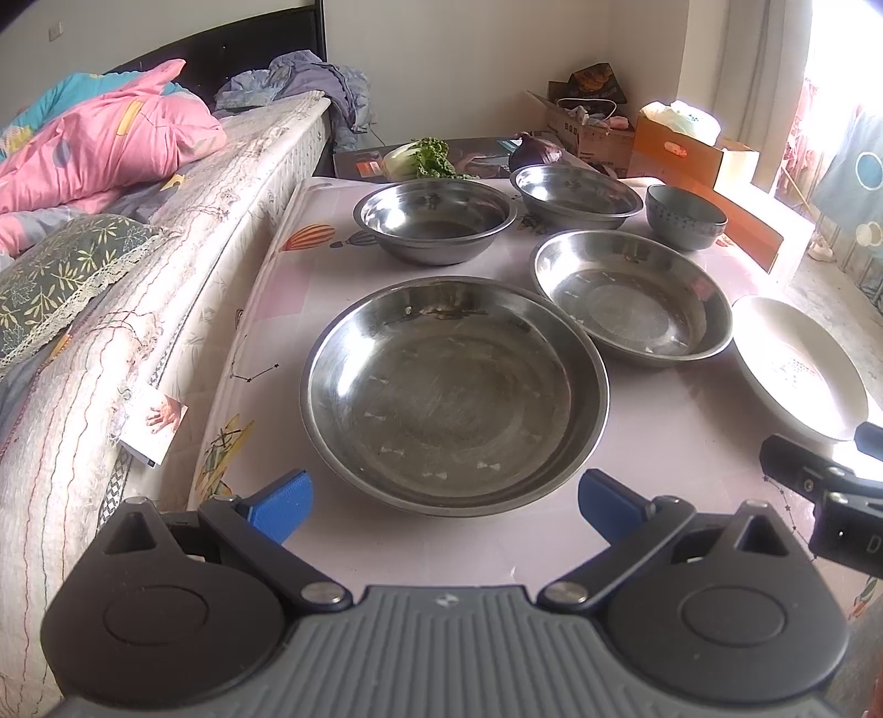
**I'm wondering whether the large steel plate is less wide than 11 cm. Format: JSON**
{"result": false}

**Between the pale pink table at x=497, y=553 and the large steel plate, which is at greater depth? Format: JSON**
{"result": "large steel plate"}

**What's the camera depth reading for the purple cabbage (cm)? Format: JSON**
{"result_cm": 63.6}

